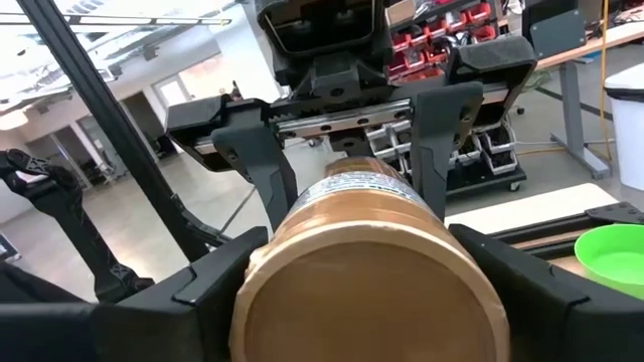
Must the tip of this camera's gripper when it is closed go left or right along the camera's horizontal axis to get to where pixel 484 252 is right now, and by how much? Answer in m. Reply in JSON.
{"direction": "right", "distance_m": 0.031}

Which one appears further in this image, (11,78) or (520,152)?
(11,78)

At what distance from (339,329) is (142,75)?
5.739m

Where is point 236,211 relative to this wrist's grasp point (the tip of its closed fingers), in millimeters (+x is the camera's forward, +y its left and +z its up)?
(3272, 906, -276)

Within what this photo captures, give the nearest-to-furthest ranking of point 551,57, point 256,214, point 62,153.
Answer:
point 551,57 → point 256,214 → point 62,153

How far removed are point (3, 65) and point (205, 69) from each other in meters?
2.297

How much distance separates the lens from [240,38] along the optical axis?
4895mm

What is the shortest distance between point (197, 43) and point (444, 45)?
414.1 cm

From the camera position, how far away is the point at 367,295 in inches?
2.81

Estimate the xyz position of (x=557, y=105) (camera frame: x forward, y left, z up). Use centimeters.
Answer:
(290.8, -212.1, 70.8)

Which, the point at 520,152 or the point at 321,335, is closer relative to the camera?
the point at 321,335

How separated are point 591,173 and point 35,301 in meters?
2.685

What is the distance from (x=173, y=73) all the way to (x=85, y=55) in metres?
5.025

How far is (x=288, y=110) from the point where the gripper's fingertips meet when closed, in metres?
0.091

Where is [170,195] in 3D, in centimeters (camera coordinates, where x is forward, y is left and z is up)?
(57.0, 26.8, -2.2)

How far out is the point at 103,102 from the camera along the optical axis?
50.1 centimetres

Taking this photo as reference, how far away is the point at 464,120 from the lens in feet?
0.517

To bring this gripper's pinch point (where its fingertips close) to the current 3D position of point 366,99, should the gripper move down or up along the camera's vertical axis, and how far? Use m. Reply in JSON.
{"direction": "up", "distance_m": 0.063}

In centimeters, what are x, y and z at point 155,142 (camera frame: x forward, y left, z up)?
(516.7, 267.7, 65.6)

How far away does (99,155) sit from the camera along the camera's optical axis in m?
4.827

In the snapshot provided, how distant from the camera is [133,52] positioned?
186.42 inches

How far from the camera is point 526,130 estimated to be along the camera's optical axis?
2711 millimetres

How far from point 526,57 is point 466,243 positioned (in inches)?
4.30

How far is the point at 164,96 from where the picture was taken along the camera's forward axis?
4.966 meters

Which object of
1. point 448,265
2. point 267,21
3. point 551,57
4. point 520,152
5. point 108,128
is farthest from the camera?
point 520,152

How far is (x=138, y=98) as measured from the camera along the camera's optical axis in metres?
4.941

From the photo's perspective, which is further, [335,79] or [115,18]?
[115,18]
